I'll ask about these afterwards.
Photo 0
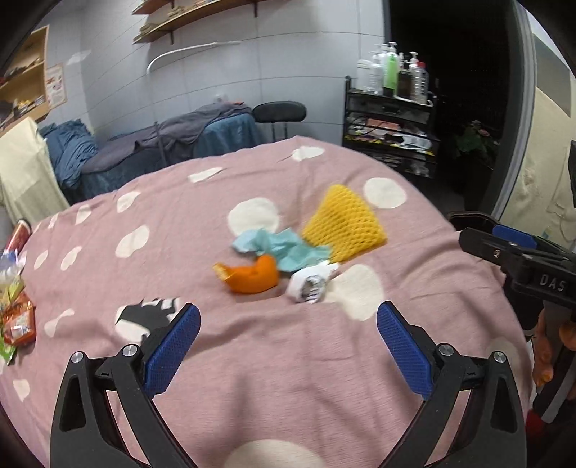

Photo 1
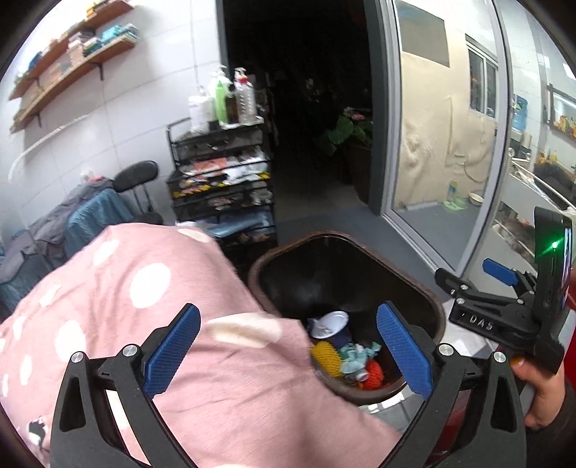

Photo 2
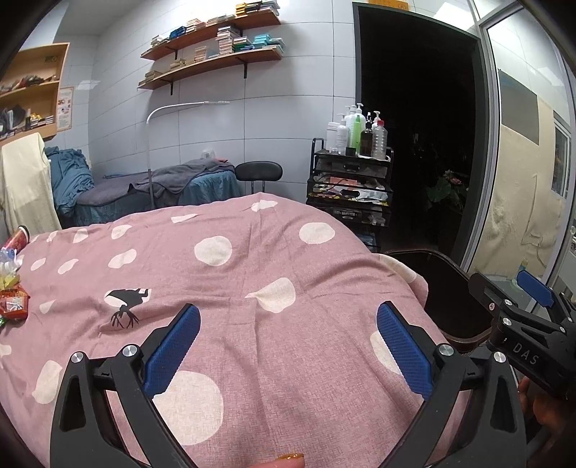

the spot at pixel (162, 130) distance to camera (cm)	150.2
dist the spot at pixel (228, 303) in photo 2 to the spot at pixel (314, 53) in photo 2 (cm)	153.1
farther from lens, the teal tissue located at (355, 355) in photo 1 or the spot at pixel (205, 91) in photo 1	spot at pixel (205, 91) in photo 1
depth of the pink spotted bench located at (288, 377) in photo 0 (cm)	13.0
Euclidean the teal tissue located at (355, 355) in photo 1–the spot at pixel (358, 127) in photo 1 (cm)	215.1
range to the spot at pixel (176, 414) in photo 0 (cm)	10.8
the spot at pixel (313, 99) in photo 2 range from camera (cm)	119.2
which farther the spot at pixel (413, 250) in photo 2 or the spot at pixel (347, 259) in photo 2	spot at pixel (413, 250) in photo 2
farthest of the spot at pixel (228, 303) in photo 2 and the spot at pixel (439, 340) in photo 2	spot at pixel (228, 303) in photo 2
